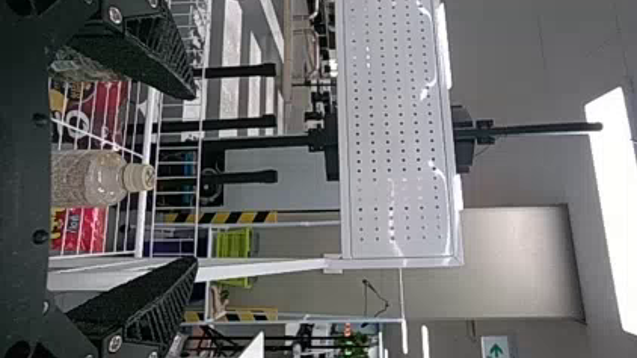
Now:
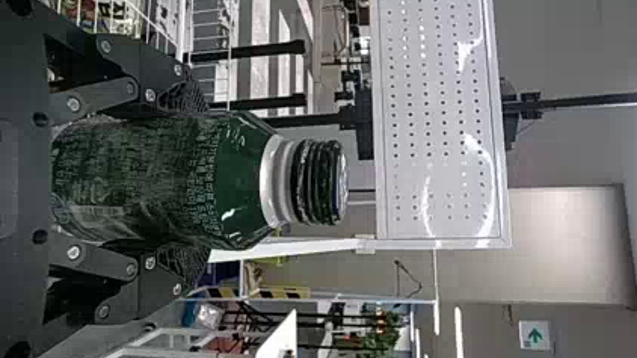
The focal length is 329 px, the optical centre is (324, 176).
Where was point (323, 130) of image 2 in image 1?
[293, 151]
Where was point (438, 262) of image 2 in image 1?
[403, 280]
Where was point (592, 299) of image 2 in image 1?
[544, 313]
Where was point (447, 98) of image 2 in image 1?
[406, 127]
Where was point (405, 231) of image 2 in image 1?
[368, 251]
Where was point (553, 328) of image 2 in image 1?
[512, 343]
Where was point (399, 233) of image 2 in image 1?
[362, 252]
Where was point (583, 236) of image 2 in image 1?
[535, 253]
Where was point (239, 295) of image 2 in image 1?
[204, 319]
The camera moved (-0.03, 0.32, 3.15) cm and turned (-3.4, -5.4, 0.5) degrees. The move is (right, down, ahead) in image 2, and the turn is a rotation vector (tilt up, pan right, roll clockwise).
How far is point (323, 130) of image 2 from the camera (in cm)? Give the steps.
Same point in image 1: (293, 151)
Lens distortion: small
Corrected for the turn = (293, 151) rotated by (3.4, 5.4, -0.5) degrees = (324, 132)
Parallax in y = 132 - 130 = 2 px, too small to triangulate
Depth ≈ 232.8 cm
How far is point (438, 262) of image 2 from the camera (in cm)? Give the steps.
Same point in image 1: (403, 280)
Lens distortion: small
Corrected for the turn = (403, 280) rotated by (3.4, 5.4, -0.5) degrees = (436, 261)
Parallax in x = 436 - 438 = -2 px, too small to triangulate
Depth ≈ 201.9 cm
